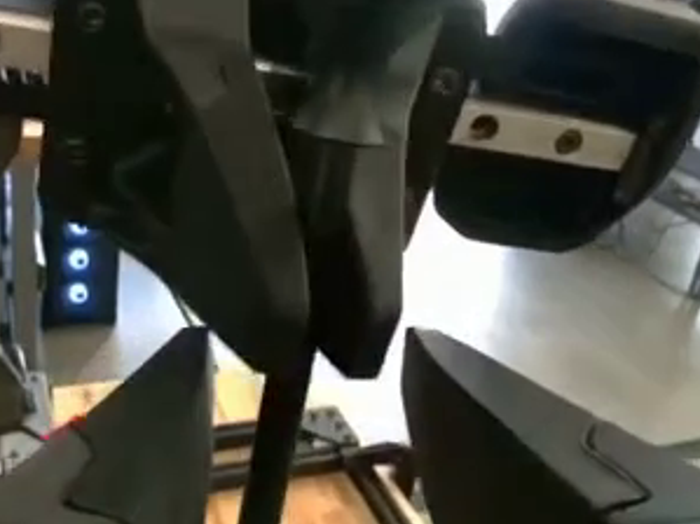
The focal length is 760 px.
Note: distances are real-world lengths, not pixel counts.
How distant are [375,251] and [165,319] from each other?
2.475m

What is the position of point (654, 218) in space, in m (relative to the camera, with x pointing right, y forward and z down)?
(1.337, 3.564, -0.197)

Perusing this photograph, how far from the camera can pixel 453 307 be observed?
2.905 metres

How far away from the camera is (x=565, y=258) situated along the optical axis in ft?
11.350

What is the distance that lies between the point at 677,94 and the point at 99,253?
226.9cm

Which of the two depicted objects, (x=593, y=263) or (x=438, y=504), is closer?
(x=438, y=504)

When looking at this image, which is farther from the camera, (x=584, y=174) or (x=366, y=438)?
(x=366, y=438)

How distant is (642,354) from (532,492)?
292.1 centimetres

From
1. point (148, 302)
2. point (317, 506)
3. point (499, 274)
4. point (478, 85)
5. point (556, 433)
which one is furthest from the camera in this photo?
point (499, 274)

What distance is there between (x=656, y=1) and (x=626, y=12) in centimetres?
1.1

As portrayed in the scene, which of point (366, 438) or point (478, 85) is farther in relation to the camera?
point (366, 438)

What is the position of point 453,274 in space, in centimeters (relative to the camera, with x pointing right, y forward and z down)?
(40.2, 314.6, 4.9)

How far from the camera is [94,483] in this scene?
6.2 centimetres

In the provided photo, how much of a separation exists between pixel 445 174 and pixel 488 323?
2707mm

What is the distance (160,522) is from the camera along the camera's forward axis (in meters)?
0.065

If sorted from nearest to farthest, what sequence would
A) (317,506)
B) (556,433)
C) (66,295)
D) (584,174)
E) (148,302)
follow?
(556,433)
(584,174)
(317,506)
(66,295)
(148,302)

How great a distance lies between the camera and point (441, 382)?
94 millimetres

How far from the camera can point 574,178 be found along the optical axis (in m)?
0.186

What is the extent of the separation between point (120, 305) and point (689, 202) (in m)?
2.365

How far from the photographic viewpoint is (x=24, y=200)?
66.75 inches

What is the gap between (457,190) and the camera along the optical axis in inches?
7.15

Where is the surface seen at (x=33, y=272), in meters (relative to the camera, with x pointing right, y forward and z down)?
(-0.799, 1.833, 0.027)

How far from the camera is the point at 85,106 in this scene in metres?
0.129
